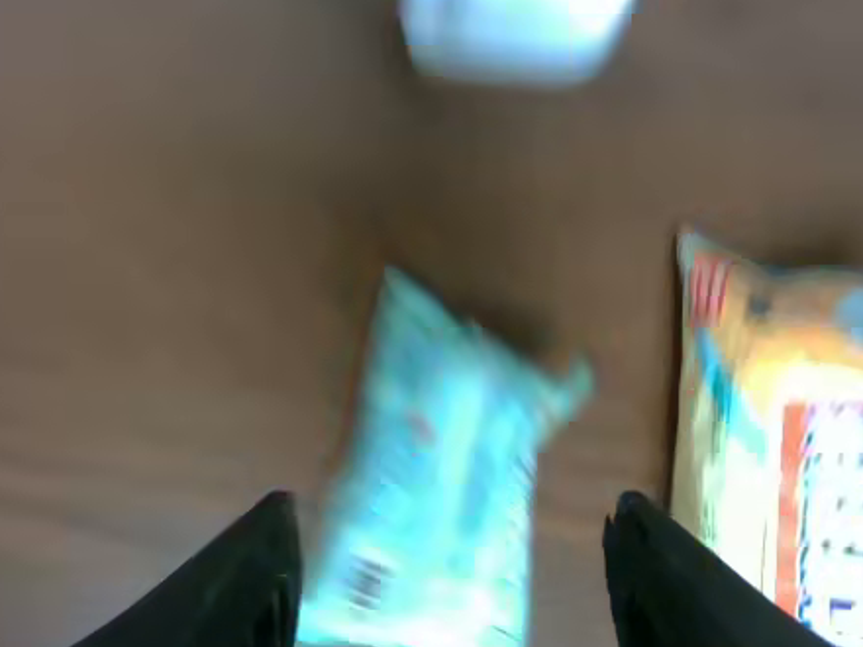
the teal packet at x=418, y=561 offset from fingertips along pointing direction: 6 centimeters
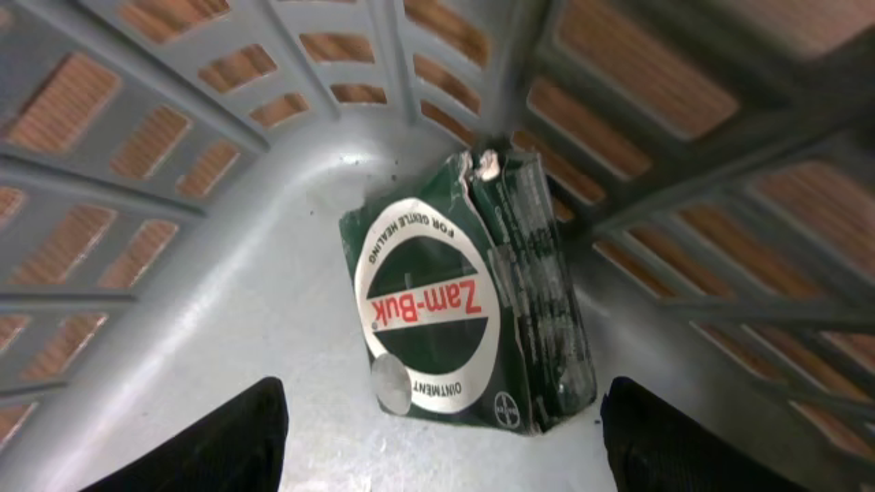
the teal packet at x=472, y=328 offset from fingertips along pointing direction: 1 centimeter
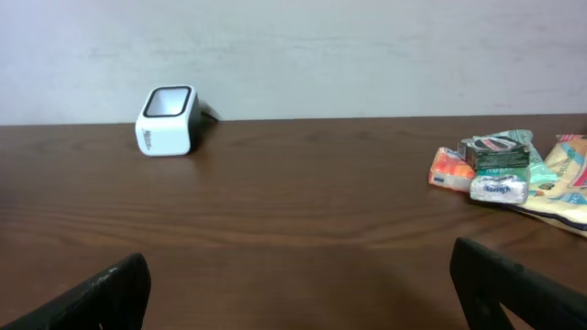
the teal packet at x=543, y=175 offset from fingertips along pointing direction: 25 centimeters
